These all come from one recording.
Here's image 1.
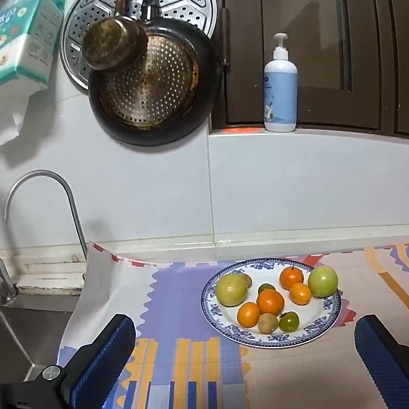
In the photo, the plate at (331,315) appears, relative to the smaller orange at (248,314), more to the right.
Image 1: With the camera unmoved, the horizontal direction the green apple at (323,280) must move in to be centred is left.
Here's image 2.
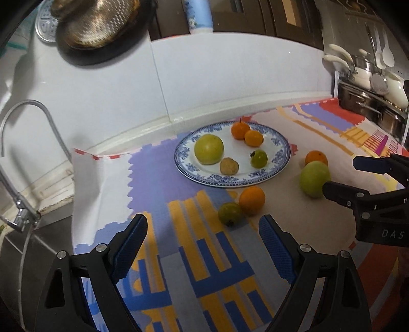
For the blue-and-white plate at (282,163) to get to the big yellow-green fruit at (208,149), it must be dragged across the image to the left.
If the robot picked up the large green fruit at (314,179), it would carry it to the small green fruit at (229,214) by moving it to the left in the frame.
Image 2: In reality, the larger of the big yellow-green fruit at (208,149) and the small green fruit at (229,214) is the big yellow-green fruit.
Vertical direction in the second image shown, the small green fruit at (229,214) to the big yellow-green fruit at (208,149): up.
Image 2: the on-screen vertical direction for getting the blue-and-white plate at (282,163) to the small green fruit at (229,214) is down
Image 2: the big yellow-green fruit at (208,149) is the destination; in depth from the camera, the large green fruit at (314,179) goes farther
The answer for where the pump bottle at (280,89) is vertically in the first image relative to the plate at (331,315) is up.
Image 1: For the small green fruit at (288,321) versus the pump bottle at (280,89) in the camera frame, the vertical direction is down.
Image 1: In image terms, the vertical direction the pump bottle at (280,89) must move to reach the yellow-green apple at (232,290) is down.
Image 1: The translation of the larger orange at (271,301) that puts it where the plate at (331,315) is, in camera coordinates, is 3.5 inches to the right, 0.9 inches down and 0.2 inches back.
